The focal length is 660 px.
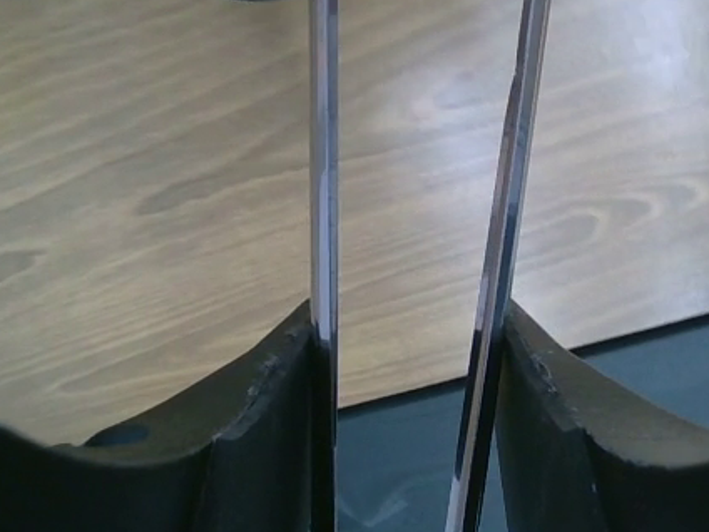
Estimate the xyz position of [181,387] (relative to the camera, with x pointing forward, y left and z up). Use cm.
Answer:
(34.1, 8.6, -6.1)

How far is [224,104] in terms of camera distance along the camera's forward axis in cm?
26.1

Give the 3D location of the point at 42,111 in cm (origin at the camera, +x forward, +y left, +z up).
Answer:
(26.7, 12.3, 6.2)

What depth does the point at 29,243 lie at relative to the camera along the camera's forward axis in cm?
30.0

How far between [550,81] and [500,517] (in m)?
0.255

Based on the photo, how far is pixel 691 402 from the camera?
33.1 cm

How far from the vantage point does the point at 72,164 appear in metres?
0.279

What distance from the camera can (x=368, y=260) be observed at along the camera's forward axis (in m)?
0.296

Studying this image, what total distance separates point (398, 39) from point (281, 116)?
5.6 centimetres

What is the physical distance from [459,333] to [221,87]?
0.512ft

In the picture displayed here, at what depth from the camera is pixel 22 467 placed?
1.71 inches

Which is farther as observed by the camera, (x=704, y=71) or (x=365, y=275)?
(x=365, y=275)

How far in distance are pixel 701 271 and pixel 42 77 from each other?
0.294 metres

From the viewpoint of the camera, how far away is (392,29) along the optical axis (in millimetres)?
241

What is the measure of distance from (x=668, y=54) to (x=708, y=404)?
0.627ft

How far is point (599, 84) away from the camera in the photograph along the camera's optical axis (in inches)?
9.75

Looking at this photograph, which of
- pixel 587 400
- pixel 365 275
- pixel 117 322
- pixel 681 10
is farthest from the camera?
pixel 117 322

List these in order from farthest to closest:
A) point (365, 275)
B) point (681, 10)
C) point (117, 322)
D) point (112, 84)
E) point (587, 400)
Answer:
point (117, 322)
point (365, 275)
point (112, 84)
point (681, 10)
point (587, 400)

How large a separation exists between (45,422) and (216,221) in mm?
158

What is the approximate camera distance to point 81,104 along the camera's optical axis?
26.4cm

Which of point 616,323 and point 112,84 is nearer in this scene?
point 112,84

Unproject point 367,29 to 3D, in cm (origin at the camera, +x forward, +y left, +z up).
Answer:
(24.2, -0.5, 8.9)

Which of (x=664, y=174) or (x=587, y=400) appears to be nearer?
(x=587, y=400)
